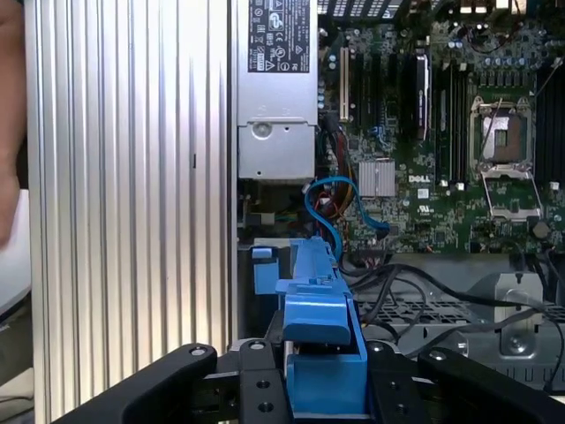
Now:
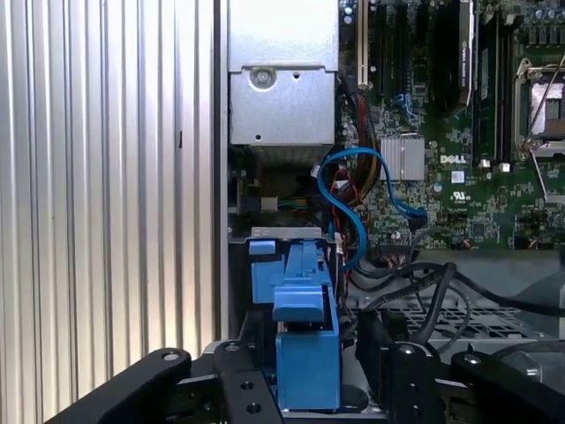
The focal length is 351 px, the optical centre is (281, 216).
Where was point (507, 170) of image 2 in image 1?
[461, 188]
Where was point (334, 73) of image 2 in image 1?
[314, 126]
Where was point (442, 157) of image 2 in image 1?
[410, 177]
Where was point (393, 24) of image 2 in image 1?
[369, 68]
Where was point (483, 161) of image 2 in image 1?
[442, 181]
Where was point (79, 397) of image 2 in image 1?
[109, 375]
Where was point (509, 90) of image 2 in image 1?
[465, 123]
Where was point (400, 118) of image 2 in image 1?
[375, 145]
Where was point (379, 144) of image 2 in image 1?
[355, 169]
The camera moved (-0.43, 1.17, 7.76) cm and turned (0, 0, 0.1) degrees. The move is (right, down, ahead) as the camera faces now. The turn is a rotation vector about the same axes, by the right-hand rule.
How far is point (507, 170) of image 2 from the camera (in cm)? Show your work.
In image 1: (461, 188)
Lens distortion: small
Without the rotation = (461, 188) rotated by (0, 0, -0.1) degrees = (461, 188)
Shift in x = 461 - 507 = -46 px
Pixels from centre = 461 - 281 = 180 px
Depth = (focal length * move right - pixels from centre * move ahead) / shift = (351 * (-0.43) - 180 * 7.76) / (-46) = (-150.93 - 1396.8) / (-46) = -1547.73 / (-46) = 33.6 cm
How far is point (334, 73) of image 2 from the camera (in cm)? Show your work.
In image 1: (314, 126)
Lens distortion: small
Without the rotation = (314, 126) rotated by (0, 0, -0.1) degrees = (314, 126)
Shift in y = 126 - 73 = 53 px
Pixels from centre = 126 - 216 = -90 px
Depth = (focal length * move down - pixels from centre * move ahead) / shift = (351 * 1.17 - (-90) * 7.76) / 53 = (410.67 - (-698.4)) / 53 = 1109.07 / 53 = 20.9 cm
